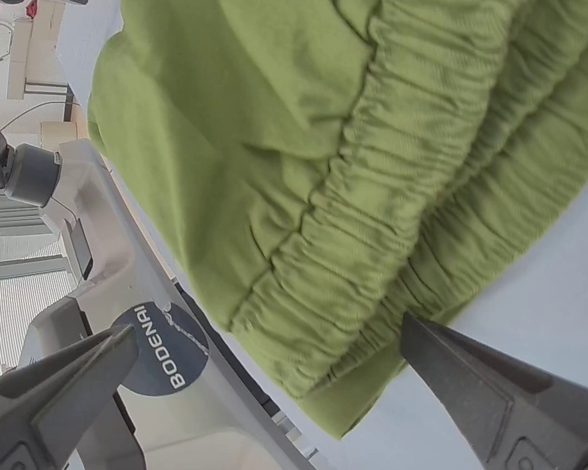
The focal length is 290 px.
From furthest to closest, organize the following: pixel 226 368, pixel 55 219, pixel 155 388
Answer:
pixel 55 219 → pixel 226 368 → pixel 155 388

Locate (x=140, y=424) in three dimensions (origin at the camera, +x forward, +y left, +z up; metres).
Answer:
(0.152, 0.093, -0.125)

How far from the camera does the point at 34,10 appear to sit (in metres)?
1.514

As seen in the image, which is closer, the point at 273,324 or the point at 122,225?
the point at 273,324

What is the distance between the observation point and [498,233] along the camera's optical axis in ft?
0.235

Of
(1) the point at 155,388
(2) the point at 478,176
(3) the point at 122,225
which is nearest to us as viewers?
(2) the point at 478,176

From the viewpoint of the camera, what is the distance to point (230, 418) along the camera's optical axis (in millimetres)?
176

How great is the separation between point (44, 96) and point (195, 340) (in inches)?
149.23

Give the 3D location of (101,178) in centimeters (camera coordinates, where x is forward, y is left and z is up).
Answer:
(31.3, 24.7, 6.6)

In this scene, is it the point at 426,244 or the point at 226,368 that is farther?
the point at 226,368

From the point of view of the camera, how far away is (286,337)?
77 mm

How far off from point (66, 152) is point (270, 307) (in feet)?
1.409

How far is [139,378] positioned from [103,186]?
9.68 inches

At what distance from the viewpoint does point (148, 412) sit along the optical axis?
0.160 meters

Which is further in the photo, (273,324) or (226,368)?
(226,368)

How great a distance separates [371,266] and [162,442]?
17.6 cm

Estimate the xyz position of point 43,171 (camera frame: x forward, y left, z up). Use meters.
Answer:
(0.294, 0.339, 0.076)

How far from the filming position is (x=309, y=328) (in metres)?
0.076

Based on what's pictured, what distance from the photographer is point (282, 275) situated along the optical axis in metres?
0.080

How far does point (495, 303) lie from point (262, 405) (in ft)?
0.561

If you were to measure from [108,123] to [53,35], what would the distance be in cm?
346.0

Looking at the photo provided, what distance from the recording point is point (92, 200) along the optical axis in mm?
304

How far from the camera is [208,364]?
7.85 inches
